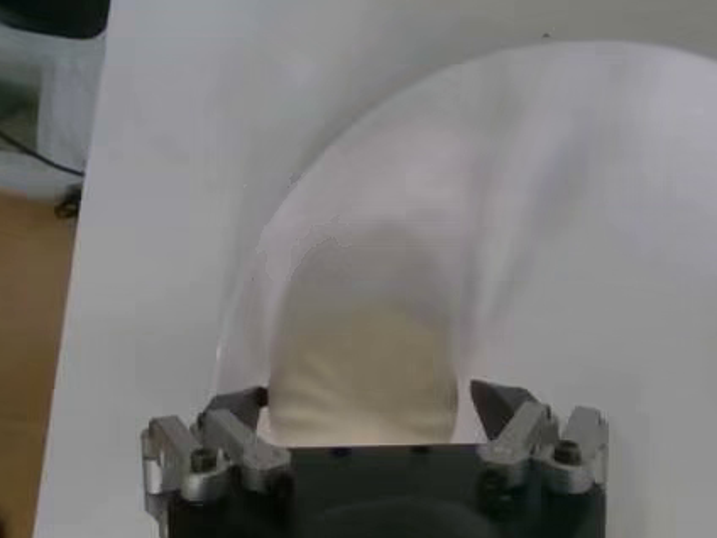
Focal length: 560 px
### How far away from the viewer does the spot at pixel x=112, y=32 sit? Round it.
~0.26 m

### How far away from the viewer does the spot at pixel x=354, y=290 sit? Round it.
~0.25 m

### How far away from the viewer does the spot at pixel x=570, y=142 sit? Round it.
~0.25 m

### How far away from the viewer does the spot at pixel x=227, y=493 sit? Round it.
~0.15 m

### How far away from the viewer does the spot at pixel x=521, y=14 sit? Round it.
~0.26 m

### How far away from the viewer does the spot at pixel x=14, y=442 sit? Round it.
~1.01 m

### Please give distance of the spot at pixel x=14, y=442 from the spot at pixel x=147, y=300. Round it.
~0.97 m

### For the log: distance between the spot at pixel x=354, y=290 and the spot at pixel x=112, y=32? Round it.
~0.16 m

